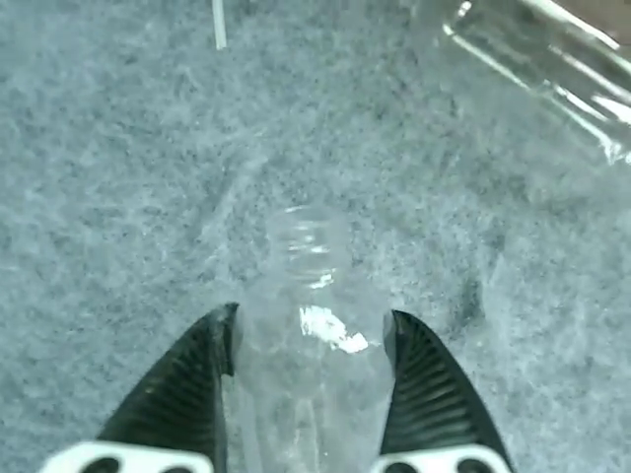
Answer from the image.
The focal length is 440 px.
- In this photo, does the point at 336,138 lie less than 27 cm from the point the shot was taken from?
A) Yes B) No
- A
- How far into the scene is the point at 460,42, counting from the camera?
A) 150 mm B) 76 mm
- A
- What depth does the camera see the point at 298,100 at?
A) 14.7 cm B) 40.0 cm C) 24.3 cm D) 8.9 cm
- A
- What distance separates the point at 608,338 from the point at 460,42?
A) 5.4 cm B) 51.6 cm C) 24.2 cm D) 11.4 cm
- D
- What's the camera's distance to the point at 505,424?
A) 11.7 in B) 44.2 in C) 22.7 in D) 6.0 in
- D
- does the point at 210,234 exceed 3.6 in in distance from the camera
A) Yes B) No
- A
